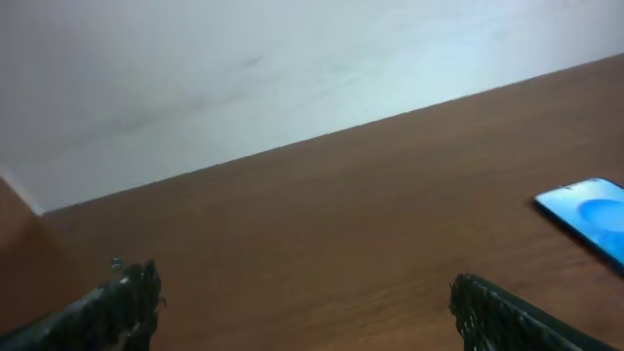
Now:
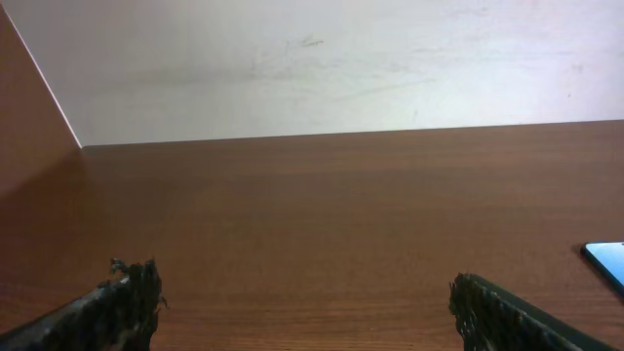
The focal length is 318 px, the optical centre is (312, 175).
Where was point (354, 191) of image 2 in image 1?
[323, 195]
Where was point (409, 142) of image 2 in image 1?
[367, 136]
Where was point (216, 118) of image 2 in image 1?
[176, 153]
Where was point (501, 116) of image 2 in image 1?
[446, 93]
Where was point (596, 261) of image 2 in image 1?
[547, 209]
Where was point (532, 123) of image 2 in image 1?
[476, 94]
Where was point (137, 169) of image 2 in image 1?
[105, 221]
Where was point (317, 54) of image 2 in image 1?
[260, 71]
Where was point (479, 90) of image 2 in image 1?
[420, 73]
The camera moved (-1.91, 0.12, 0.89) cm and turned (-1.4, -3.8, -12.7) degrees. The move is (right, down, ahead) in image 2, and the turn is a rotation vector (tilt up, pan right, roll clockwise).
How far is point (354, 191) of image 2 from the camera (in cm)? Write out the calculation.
Same point in image 1: (323, 195)
Lens distortion: small
Without the rotation = (323, 195) rotated by (1.4, 3.8, 12.7) degrees = (340, 192)
Disparity in x = 340 - 354 = -14 px
Pixels from centre = 340 - 312 = 28 px
Depth = (focal length * move right - pixels from centre * move ahead) / disparity = (318 * (-1.91) - 28 * 0.89) / (-14) = (-607.38 - 24.92) / (-14) = -632.3 / (-14) = 45.2 cm
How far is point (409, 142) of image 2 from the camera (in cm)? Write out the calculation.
Same point in image 1: (367, 136)
Lens distortion: small
Without the rotation = (367, 136) rotated by (1.4, 3.8, 12.7) degrees = (397, 143)
Disparity in x = 397 - 409 = -12 px
Pixels from centre = 397 - 312 = 85 px
Depth = (focal length * move right - pixels from centre * move ahead) / disparity = (318 * (-1.91) - 85 * 0.89) / (-12) = (-607.38 - 75.65) / (-12) = -683.03 / (-12) = 56.9 cm
